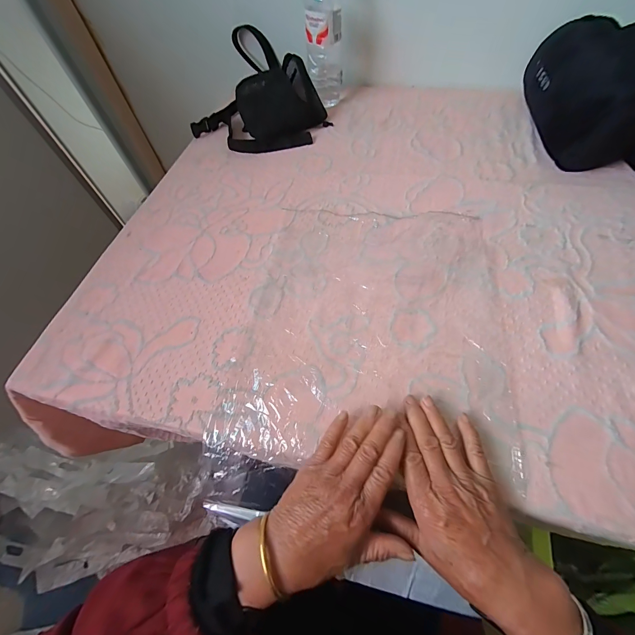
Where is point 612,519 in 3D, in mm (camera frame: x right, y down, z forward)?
(252, 172, 258)

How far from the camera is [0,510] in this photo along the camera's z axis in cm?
87.1

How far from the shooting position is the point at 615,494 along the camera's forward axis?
0.267 metres

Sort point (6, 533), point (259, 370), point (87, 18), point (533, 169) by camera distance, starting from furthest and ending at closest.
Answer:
point (6, 533) → point (87, 18) → point (533, 169) → point (259, 370)

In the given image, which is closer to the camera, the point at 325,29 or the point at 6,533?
the point at 325,29

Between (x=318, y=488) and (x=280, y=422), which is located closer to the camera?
(x=318, y=488)

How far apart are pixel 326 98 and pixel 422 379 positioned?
623mm

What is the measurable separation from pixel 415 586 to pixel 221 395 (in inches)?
10.72

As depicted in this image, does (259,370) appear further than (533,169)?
No

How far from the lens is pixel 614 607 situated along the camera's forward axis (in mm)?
630

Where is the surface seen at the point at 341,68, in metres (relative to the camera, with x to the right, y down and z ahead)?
(0.049, -0.508, 0.617)

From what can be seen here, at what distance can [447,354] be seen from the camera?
346 millimetres

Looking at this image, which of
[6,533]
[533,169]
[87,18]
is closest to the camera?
[533,169]

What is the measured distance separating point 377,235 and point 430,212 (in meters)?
0.093

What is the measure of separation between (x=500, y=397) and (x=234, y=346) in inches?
11.88

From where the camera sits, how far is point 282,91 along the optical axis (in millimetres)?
639

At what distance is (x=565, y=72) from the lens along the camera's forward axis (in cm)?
47.0

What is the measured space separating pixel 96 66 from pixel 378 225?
3.022 feet

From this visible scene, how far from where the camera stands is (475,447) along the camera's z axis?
280mm

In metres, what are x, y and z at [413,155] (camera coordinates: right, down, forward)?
(0.174, -0.293, 0.548)

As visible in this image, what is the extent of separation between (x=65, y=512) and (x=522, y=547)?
1.019 meters

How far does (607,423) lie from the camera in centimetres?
29.6

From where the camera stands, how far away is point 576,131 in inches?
17.48
